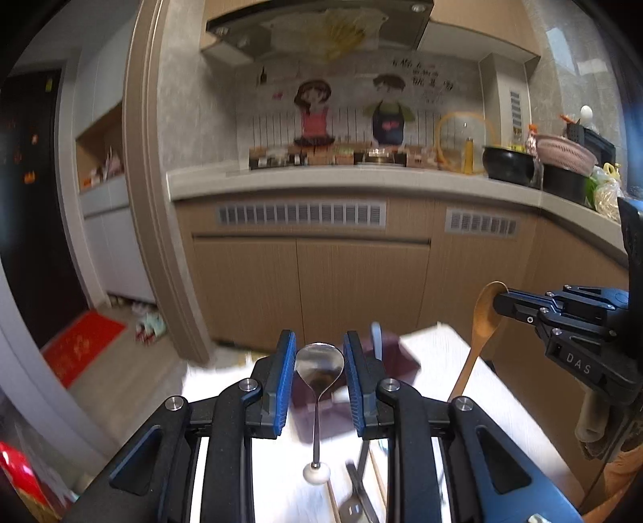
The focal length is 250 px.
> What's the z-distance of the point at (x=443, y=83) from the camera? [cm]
About 88.2 cm.
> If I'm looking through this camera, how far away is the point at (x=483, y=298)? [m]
Roughly 0.171 m.
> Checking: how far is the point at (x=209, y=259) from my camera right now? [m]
I'd estimate 0.929 m.
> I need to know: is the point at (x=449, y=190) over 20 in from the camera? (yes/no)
yes
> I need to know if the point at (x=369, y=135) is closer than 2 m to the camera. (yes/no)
yes
